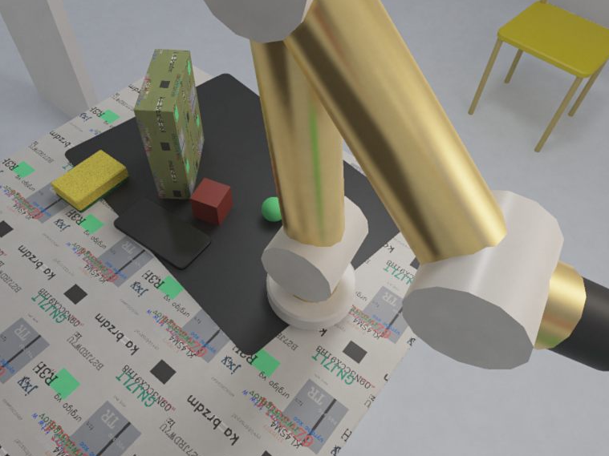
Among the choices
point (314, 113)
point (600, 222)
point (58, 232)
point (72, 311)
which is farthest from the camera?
point (600, 222)

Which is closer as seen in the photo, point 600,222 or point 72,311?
point 72,311

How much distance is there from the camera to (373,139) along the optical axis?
37.7cm

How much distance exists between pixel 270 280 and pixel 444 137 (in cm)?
42.9

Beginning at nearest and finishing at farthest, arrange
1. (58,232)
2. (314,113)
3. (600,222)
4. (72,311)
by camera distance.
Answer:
(314,113) → (72,311) → (58,232) → (600,222)

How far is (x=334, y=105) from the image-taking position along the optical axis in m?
0.385

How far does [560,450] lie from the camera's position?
5.099 feet

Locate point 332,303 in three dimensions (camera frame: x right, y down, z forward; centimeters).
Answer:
(4.2, 11.2, 72.8)

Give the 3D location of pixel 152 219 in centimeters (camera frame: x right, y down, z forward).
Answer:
(-25.9, -1.4, 83.7)

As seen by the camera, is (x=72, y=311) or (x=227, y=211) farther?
(x=227, y=211)

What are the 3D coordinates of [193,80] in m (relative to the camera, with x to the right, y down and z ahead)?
(-0.192, -0.257, 0.849)

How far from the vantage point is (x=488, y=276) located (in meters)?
0.368

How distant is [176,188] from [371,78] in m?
0.563

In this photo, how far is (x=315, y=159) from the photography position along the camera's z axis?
508mm

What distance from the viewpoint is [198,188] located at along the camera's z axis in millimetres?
828

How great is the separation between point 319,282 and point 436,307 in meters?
0.248

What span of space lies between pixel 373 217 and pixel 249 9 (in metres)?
0.545

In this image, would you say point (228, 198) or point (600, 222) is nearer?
point (228, 198)

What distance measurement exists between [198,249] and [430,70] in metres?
2.305

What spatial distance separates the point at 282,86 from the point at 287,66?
0.85 inches

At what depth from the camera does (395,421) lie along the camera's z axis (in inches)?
62.39

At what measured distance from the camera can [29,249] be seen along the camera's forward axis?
80.2 centimetres

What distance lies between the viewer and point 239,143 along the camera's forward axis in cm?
96.9
